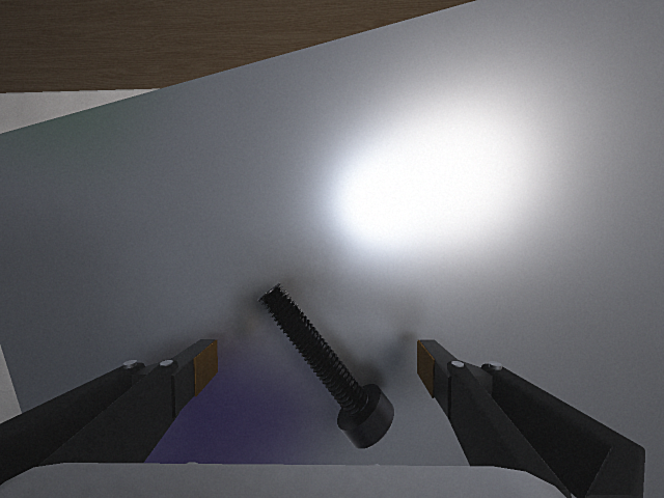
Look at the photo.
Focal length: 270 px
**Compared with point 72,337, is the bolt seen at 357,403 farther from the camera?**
no

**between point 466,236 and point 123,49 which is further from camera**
point 123,49

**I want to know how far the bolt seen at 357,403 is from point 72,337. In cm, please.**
18.2

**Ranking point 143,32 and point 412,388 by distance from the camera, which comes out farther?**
point 143,32

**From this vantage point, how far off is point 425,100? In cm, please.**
15.6

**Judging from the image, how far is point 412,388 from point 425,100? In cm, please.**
17.2

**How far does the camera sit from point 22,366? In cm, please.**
17.3

